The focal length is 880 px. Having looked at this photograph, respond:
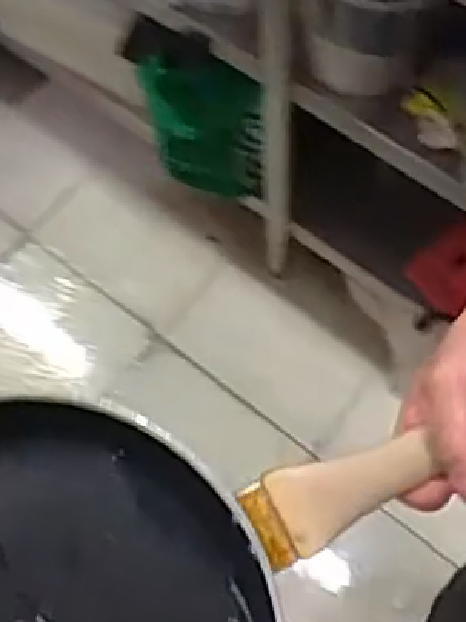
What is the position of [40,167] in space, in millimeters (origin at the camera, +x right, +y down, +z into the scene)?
(-360, -269, 1621)

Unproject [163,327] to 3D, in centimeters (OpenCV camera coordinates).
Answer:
(-11.4, 2.6, 145.6)

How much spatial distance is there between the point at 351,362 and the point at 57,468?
3.062ft

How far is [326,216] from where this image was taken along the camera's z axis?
1529 mm

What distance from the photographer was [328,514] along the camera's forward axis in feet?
1.532

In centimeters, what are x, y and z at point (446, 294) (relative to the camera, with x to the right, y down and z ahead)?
(28.1, -2.2, 115.3)

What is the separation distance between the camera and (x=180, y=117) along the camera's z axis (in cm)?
119.9

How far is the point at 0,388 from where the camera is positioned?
55.70 inches

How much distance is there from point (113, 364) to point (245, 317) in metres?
0.229

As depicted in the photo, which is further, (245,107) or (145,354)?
(145,354)

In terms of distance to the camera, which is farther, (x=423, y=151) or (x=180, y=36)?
(x=180, y=36)

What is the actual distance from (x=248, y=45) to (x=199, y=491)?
0.663 meters

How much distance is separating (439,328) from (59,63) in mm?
748

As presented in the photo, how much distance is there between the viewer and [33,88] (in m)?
1.526

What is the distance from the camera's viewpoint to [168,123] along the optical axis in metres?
1.207

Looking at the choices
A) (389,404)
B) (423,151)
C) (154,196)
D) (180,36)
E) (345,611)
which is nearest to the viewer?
(423,151)

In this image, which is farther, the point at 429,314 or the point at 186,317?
the point at 186,317

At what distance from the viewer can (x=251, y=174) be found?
1.299 m

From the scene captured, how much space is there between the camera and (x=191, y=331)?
1451mm

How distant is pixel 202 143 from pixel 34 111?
0.490 metres

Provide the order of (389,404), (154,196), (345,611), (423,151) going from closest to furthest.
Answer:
1. (423,151)
2. (345,611)
3. (389,404)
4. (154,196)

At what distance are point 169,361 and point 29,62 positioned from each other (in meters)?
0.557

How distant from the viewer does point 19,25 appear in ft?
4.519
